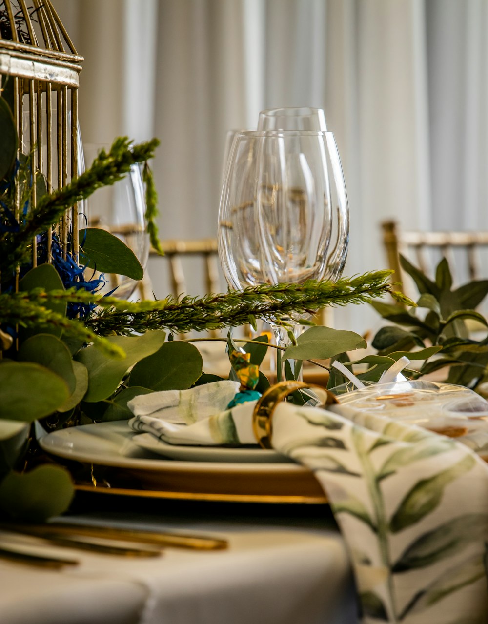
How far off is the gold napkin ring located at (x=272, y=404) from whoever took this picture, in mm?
Somewhere near 760 millimetres.
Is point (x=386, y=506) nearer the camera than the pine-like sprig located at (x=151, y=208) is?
yes
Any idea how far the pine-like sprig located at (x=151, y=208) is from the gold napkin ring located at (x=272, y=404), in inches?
Best guess: 6.4 inches.
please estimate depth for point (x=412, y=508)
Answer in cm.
It's 68.1 centimetres away.
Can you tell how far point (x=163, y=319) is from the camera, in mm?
I'd say 882 millimetres.
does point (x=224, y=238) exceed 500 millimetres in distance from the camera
yes
